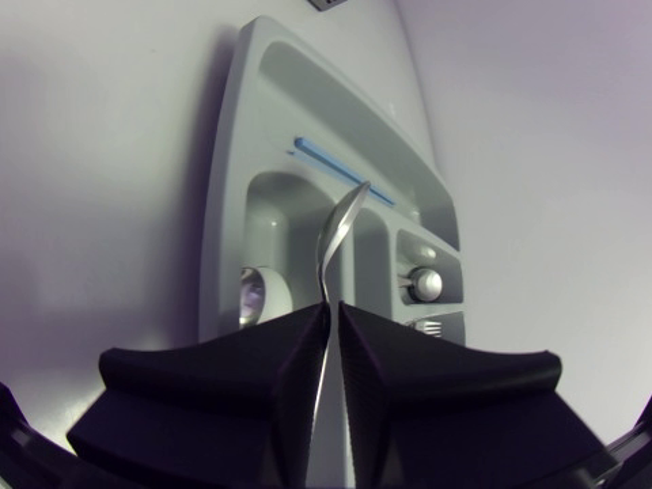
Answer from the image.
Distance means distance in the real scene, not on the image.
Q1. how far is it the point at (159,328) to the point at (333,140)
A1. About 0.185 m, straight-line.

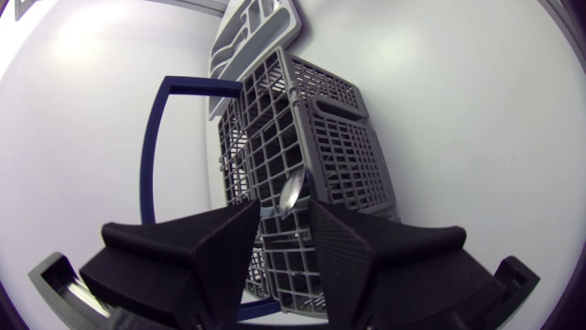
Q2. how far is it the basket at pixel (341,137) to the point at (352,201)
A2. About 0.052 m, straight-line.

